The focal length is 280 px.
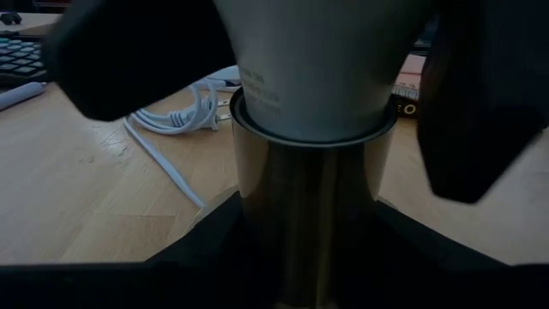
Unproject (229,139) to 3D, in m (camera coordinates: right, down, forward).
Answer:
(-0.035, -0.012, 0.207)

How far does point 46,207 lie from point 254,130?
15.3 cm

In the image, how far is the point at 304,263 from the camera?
0.252 ft

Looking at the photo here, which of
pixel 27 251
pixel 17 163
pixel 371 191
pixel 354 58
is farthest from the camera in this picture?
pixel 17 163

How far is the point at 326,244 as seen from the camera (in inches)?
2.89

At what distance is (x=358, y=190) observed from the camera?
0.067 meters

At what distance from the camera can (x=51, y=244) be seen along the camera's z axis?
13.1 centimetres

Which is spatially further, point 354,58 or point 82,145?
point 82,145

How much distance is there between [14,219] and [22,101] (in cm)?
16.6

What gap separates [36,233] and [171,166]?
0.240 feet

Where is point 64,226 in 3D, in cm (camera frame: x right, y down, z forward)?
(-10.8, 3.6, 14.0)

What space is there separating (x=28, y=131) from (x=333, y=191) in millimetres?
251

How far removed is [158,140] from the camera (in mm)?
204

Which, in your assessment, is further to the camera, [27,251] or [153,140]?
[153,140]

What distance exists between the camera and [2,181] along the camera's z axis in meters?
0.164

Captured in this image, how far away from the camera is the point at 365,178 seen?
0.066m

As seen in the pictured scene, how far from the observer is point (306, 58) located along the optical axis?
0.165ft

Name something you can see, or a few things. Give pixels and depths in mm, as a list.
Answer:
- socket column [256, 232]: 78 mm
